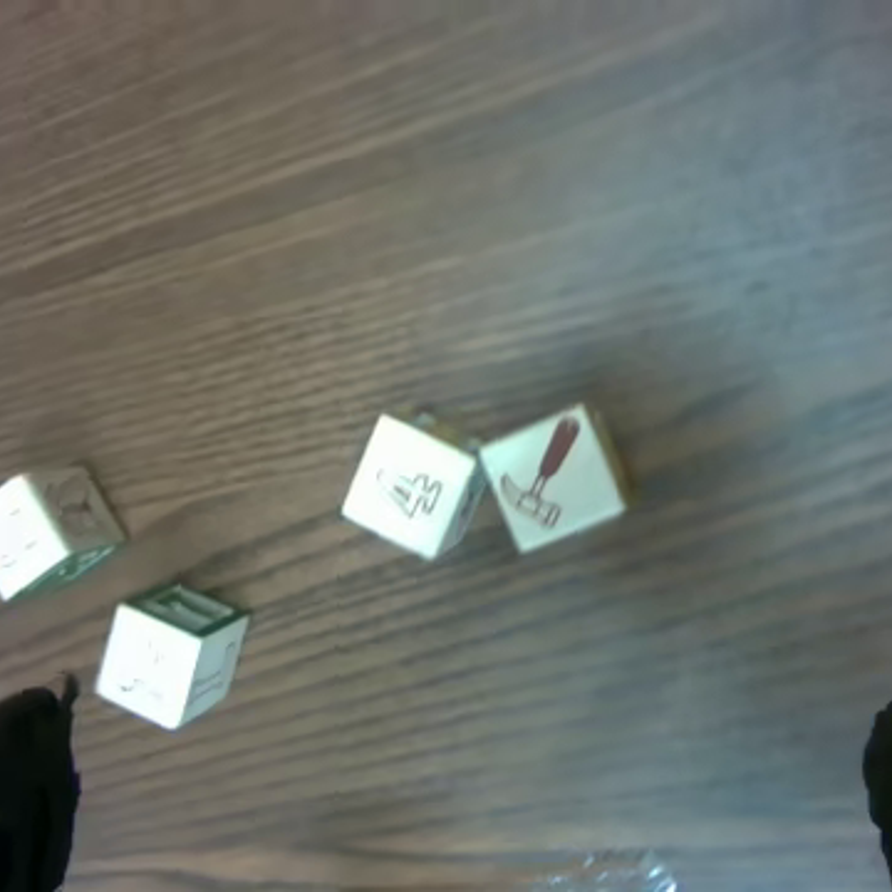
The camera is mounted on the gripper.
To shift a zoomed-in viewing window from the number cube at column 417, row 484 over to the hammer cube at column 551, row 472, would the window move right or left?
right

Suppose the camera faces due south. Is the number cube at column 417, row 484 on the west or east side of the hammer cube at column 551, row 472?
east

